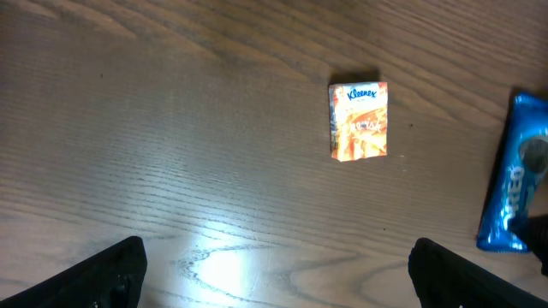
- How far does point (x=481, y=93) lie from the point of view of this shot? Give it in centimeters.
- Approximately 32 centimeters.
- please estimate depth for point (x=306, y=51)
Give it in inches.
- Estimated at 11 inches.
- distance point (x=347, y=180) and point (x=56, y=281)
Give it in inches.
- Just about 11 inches.
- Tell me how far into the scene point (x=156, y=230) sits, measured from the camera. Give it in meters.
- Around 0.28 meters.
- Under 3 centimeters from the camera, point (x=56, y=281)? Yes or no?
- No.
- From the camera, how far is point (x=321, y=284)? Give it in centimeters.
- Looks like 34 centimeters.
